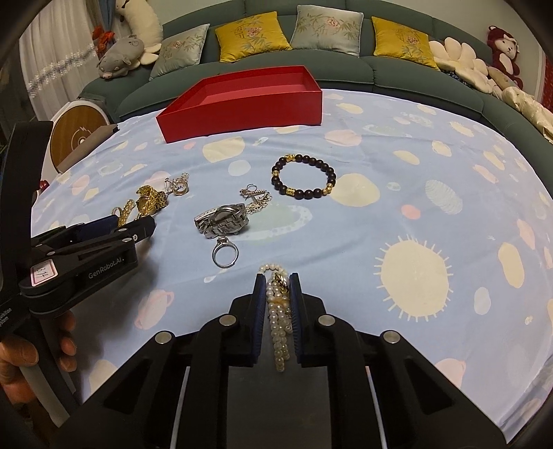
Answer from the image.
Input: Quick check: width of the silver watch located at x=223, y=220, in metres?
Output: 0.021 metres
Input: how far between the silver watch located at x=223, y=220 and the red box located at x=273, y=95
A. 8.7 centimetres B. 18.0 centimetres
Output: B
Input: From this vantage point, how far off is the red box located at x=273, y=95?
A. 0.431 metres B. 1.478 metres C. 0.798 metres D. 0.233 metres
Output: D
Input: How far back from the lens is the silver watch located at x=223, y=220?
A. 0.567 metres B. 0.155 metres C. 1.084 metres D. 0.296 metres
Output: B
